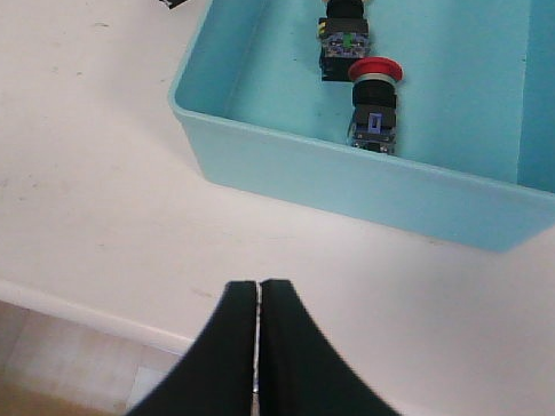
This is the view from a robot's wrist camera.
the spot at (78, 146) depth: 41.3 cm
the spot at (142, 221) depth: 39.3 cm
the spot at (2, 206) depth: 39.2 cm
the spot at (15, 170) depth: 40.3 cm
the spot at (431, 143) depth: 42.0 cm
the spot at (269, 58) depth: 44.7 cm
